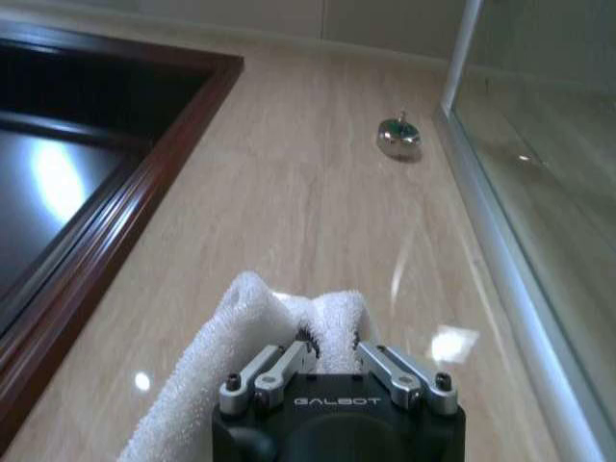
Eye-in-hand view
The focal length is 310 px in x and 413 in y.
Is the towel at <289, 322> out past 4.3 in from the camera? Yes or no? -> yes
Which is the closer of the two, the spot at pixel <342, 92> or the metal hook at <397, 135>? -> the metal hook at <397, 135>
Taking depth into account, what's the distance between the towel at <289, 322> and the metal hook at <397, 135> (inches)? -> 20.6 in
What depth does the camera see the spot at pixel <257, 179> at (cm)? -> 55.5 cm
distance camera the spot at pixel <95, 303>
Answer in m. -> 0.365 m
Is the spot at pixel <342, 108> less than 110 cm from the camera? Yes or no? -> yes
